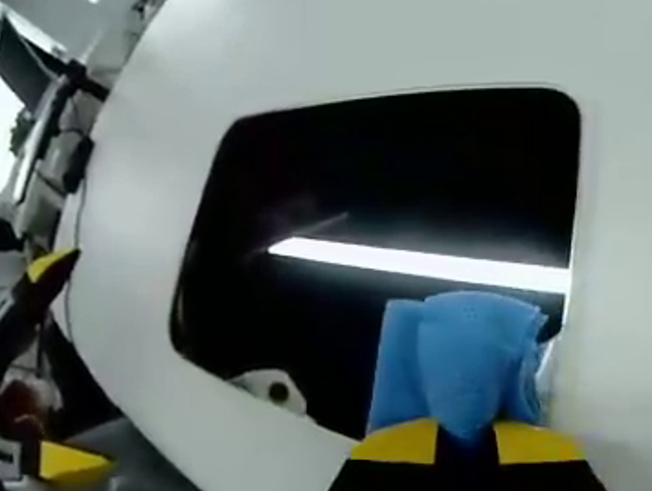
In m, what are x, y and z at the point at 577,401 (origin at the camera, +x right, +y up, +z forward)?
(0.082, -0.055, 0.103)

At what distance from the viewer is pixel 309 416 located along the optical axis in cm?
16.3

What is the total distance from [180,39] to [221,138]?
30.8cm

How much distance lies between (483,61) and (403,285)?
0.116 metres

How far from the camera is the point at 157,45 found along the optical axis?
0.538m

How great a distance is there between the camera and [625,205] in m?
0.109

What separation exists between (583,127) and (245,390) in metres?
0.201

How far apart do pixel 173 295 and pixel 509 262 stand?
214mm

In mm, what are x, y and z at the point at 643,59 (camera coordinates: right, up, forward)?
(133, 87, 114)

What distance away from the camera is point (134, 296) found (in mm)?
304

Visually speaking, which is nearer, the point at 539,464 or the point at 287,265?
the point at 539,464

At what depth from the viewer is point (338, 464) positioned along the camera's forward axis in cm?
15.3

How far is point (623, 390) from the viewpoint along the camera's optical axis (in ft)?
0.309

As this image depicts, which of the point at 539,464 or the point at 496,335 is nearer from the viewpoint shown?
the point at 539,464

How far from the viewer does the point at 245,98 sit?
0.911 feet

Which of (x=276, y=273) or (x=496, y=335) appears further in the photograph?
(x=276, y=273)

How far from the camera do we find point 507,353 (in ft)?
0.319
